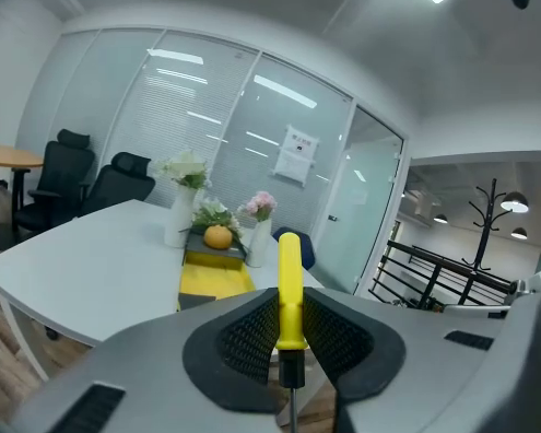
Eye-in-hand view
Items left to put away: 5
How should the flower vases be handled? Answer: Grip them gently and keep them upright so they don't tip over.
From the camera's point of view, is the surface at column 321, row 58 or the surface at column 325, row 242 farther away? Answer: surface at column 325, row 242
Guess how far the screwdriver seen at column 290, row 295 is from the lens. Report lengths in metres. Answer: 0.11
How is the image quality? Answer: The scene is evenly lit but a little soft, with strong wide-angle distortion.
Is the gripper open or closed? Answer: Closed on a yellow-handled tool
Check whether the distance from the camera to the surface at column 242, row 232 is below 0.35 m. Answer: No
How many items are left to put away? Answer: 5 items
